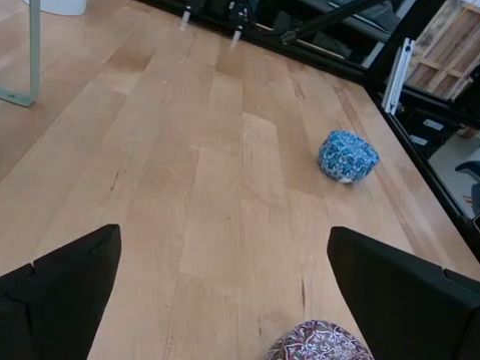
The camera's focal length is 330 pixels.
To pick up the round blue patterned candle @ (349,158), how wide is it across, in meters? 0.059 metres
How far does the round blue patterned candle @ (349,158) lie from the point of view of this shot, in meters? 0.364 metres
